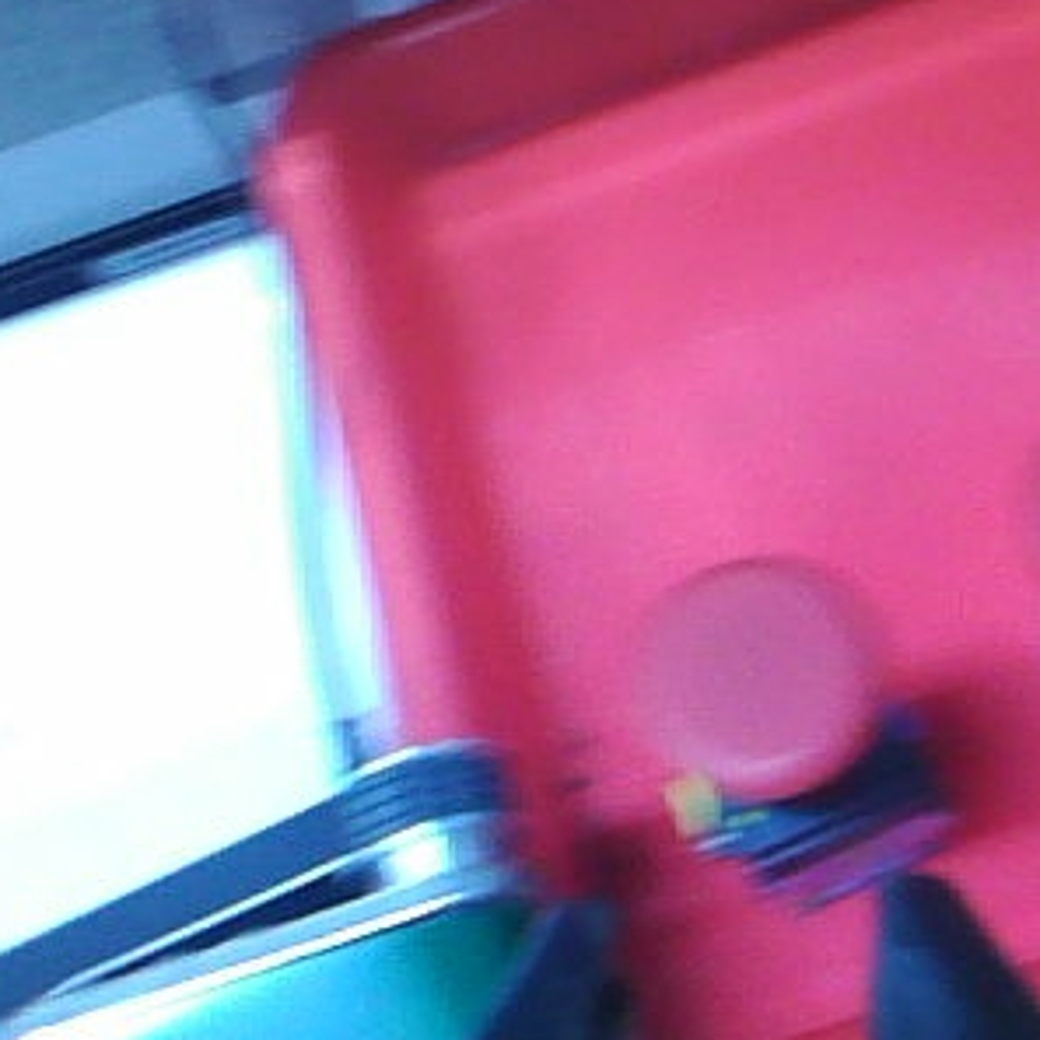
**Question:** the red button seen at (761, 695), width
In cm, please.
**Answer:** 3.5 centimeters

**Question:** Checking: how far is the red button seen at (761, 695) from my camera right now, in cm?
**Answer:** 24.9 centimeters

